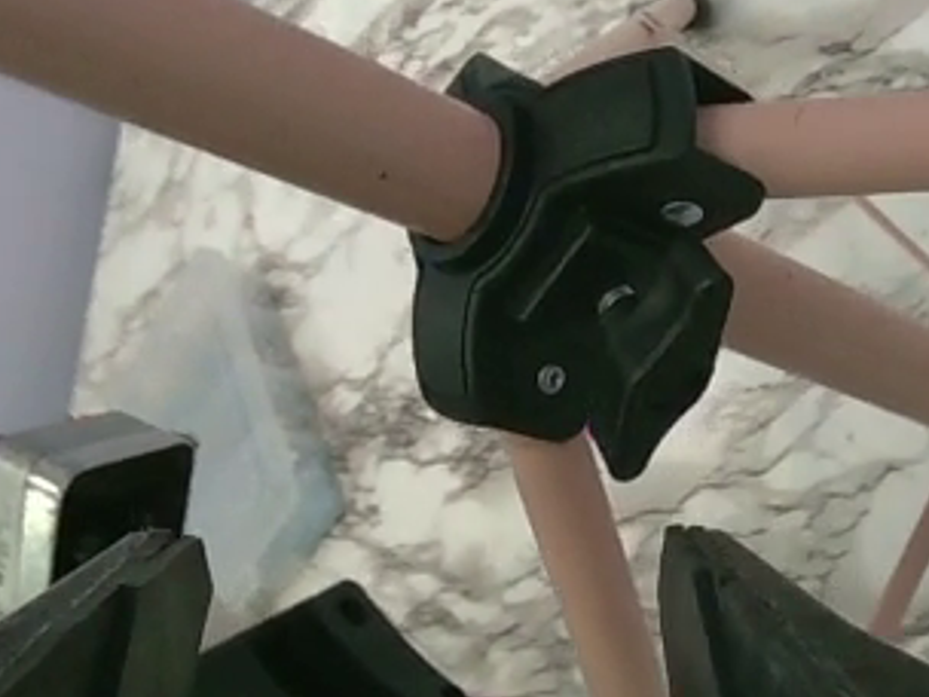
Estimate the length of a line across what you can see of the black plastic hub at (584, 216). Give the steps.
Actual size ~ 5.4 cm
Opposite edges: (519, 432), (633, 57)
Apparent size = sqrt((633 - 519)**2 + (432 - 57)**2) = 392 px
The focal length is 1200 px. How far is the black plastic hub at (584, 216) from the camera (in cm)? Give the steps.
Depth = focal length * actual size / apparent size = 1200 * 5.4 / 392 = 16.5 cm
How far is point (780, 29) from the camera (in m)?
0.438
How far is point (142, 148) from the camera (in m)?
0.926
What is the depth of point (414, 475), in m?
0.553
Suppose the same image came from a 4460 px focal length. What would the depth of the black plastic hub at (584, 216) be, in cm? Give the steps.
Depth = focal length * actual size / apparent size = 4460 * 5.4 / 392 = 61.4 cm
